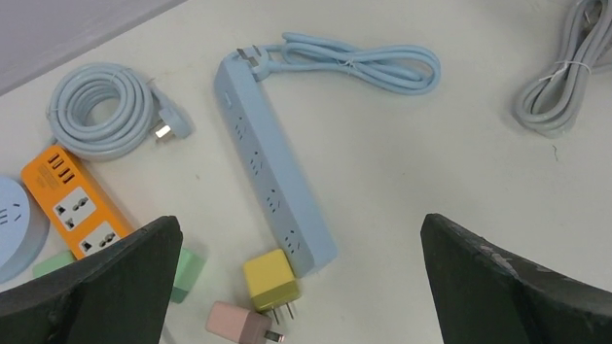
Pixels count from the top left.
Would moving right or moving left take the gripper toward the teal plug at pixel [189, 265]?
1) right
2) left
2) left
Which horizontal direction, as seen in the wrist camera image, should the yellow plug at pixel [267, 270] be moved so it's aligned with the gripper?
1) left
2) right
2) right
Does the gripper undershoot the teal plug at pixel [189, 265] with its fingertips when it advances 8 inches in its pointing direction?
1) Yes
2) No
2) No
